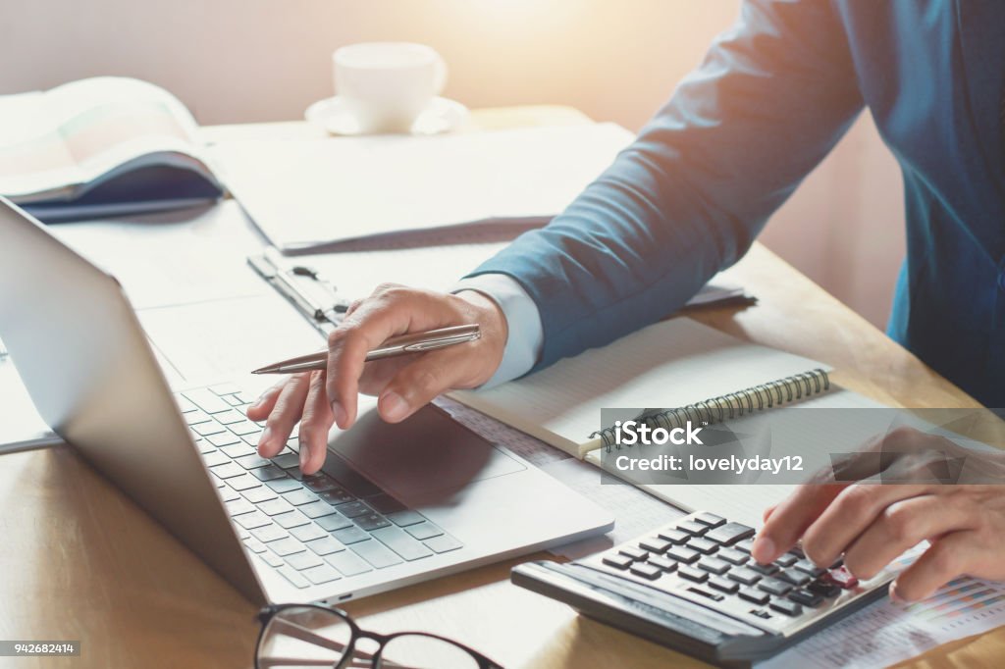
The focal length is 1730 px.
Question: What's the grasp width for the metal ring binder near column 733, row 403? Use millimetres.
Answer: About 14 millimetres

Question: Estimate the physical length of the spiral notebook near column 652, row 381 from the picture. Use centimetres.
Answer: About 21.4 centimetres

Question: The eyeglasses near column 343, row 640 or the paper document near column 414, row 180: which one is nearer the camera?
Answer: The eyeglasses

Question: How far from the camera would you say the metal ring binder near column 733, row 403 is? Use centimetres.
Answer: About 95.8 centimetres

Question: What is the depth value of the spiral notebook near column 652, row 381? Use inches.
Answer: About 39.5 inches

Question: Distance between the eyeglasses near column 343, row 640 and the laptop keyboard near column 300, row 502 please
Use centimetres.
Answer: About 12.2 centimetres

